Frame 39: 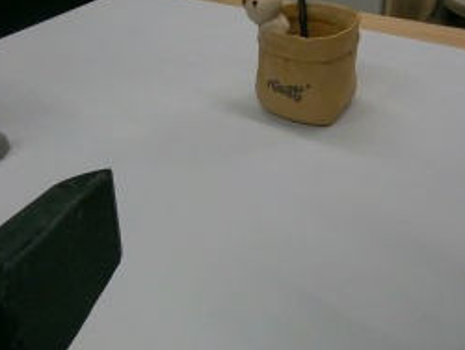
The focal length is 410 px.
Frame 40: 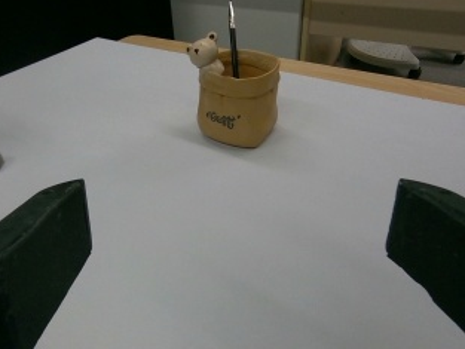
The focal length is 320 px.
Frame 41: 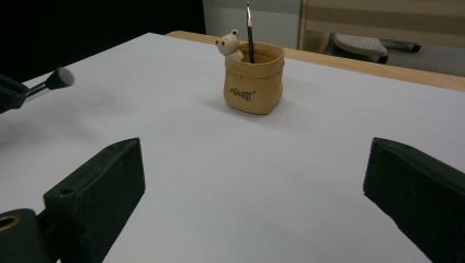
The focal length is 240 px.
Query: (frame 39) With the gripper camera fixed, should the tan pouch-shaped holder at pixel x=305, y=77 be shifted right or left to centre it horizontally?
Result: Left
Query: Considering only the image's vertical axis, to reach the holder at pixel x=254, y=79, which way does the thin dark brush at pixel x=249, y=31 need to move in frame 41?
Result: Down
